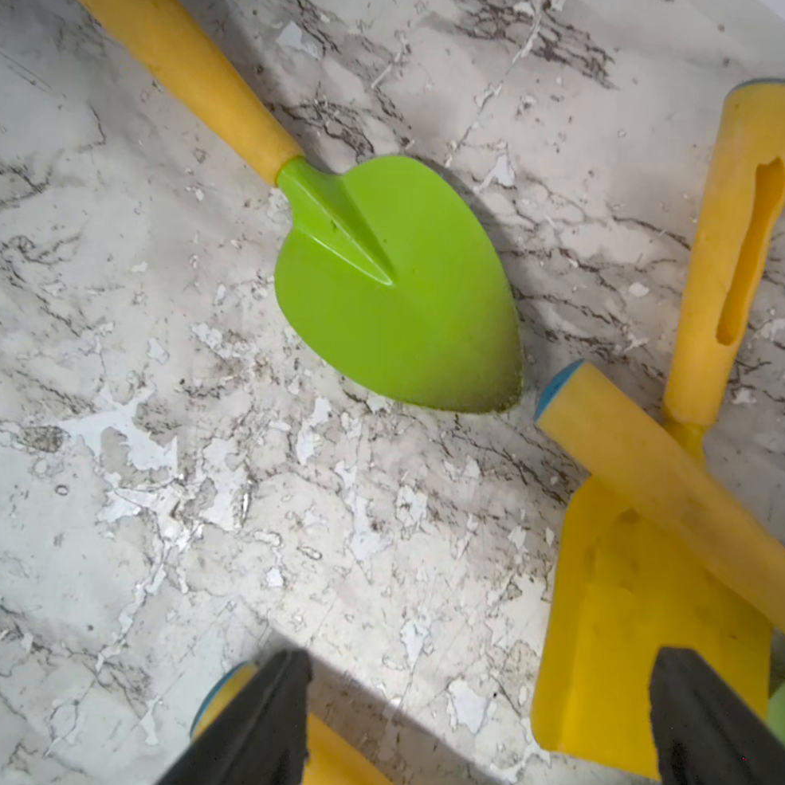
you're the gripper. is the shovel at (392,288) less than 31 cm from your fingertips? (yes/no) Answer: yes
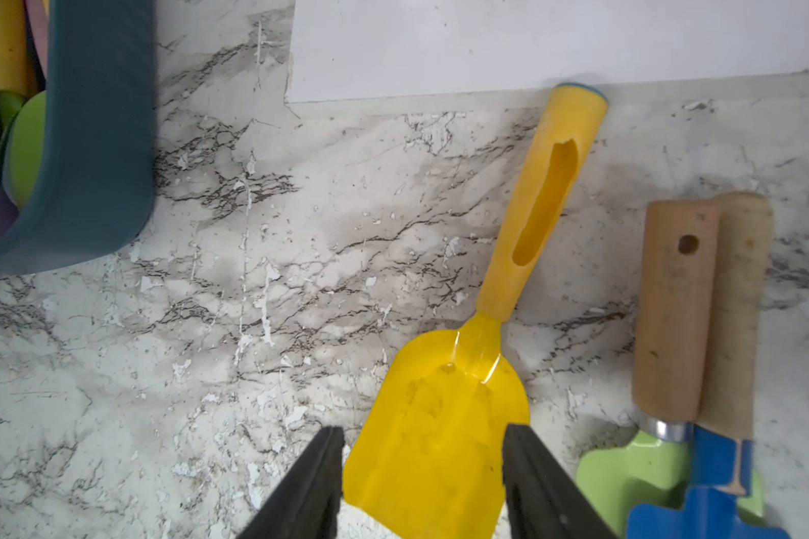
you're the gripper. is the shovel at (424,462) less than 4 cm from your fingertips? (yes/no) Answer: no
